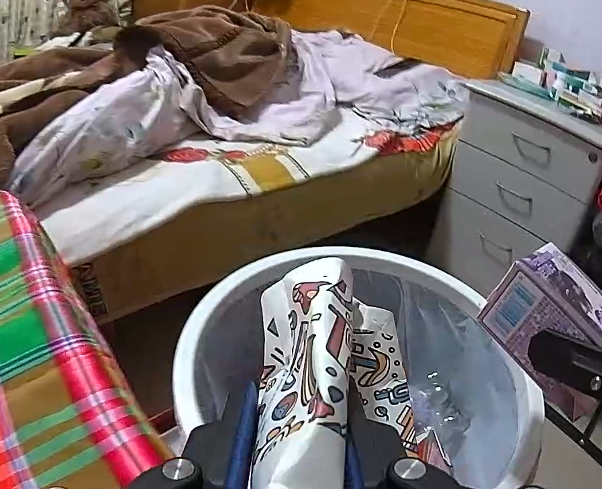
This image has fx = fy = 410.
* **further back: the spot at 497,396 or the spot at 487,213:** The spot at 487,213
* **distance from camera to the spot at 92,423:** 0.190 m
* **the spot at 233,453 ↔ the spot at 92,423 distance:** 0.156 m
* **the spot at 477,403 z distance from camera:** 0.275 m
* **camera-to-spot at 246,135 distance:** 0.844 m
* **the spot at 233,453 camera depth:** 0.081 m
